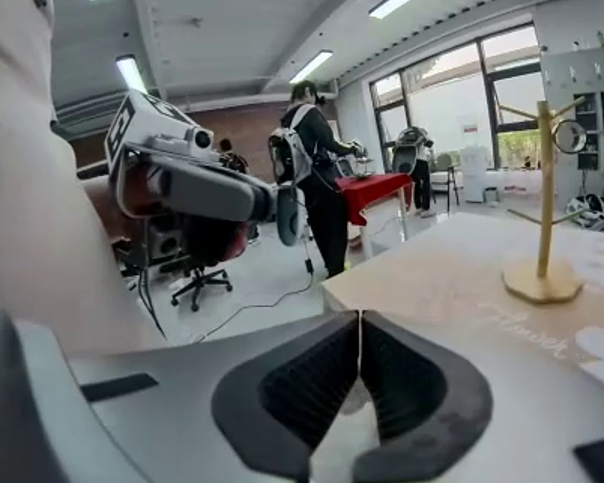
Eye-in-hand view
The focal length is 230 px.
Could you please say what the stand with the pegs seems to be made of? It seems to be made of light-coloured wood.
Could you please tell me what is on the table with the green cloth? The cloth is actually red.
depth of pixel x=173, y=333 1.93 m.
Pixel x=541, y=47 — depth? 1.08 m.
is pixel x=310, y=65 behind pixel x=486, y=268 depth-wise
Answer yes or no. Yes.
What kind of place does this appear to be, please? An indoor workshop or lab
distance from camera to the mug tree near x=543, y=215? 0.25 m.
